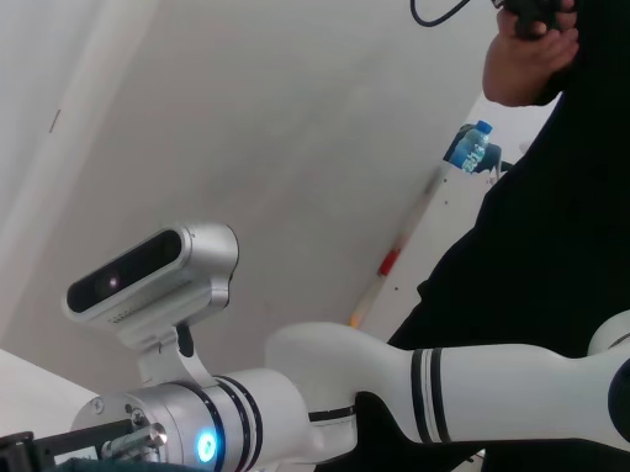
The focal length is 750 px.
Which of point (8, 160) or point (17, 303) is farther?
point (17, 303)

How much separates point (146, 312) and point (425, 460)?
649 millimetres

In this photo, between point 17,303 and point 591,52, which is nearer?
point 591,52

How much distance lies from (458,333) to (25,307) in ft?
3.330

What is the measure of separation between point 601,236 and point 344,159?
834 millimetres

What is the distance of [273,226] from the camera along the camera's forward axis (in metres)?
1.662

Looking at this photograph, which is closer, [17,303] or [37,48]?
[37,48]

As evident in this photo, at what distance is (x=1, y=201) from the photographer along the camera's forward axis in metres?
1.149

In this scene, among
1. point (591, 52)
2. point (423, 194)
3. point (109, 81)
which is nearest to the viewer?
point (591, 52)

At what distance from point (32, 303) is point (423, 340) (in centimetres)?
93.7

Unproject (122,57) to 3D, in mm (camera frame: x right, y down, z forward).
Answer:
(-364, -339, 1423)

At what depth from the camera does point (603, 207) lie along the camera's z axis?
0.887 meters

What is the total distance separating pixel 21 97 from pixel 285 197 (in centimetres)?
73.2

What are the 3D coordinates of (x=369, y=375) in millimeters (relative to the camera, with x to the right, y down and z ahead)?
(43, 110, 590)

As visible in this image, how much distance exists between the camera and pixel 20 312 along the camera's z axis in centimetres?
162.3

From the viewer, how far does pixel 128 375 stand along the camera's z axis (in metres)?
1.698

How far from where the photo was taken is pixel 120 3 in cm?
122.6

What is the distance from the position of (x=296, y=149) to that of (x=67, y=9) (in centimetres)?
69.7

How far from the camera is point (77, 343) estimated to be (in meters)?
1.664

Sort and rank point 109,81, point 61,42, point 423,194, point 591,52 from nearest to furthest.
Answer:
1. point 591,52
2. point 61,42
3. point 109,81
4. point 423,194

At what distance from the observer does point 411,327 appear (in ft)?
3.705

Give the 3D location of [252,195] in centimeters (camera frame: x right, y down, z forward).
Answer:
(-13.7, -8.9, 162.9)

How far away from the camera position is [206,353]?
1713mm
